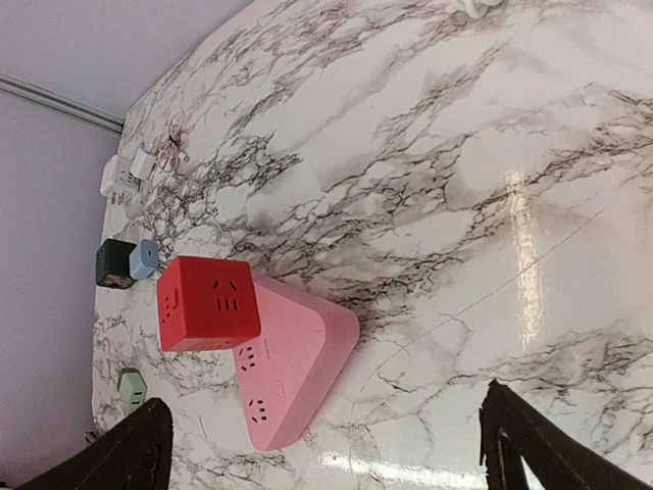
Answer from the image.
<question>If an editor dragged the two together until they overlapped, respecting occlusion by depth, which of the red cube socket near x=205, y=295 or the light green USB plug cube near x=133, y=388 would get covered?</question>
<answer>the light green USB plug cube</answer>
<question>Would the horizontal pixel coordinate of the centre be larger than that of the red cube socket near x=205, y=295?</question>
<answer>yes</answer>
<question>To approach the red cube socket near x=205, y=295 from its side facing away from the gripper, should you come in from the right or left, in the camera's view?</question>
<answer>left</answer>
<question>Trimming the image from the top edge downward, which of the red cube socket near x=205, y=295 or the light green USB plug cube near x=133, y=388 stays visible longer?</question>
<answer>the light green USB plug cube</answer>
